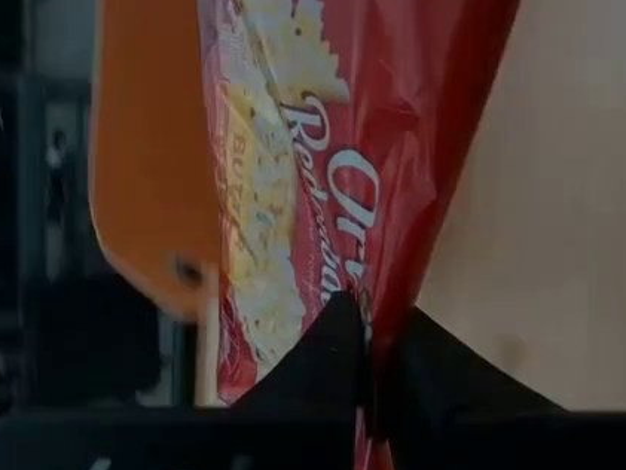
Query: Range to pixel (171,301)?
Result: 24.2 centimetres
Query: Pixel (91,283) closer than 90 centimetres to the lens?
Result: No
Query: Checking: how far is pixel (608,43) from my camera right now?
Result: 20.0 centimetres
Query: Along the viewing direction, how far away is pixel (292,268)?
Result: 12.8 centimetres
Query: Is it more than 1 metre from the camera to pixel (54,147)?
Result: Yes
